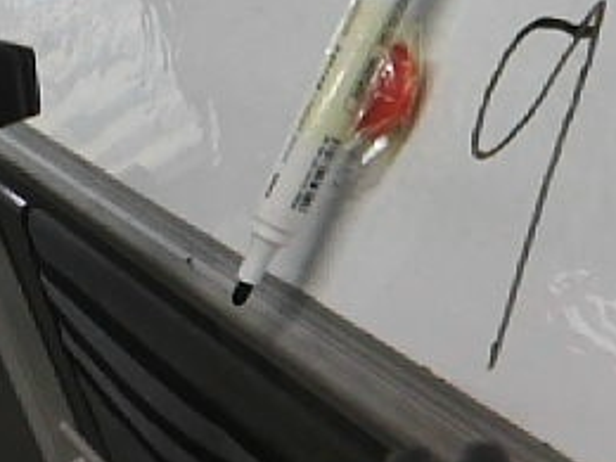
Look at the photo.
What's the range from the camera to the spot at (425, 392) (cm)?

30.7 cm.

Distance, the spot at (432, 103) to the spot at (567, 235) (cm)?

6.9 cm.

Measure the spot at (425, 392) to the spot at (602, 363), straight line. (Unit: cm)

5.6 cm.

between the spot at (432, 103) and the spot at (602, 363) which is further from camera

The spot at (432, 103).

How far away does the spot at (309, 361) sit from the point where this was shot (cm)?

34.3 cm.

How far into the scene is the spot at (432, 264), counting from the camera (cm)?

31.9 cm.

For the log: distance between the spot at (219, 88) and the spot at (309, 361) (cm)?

12.8 cm.

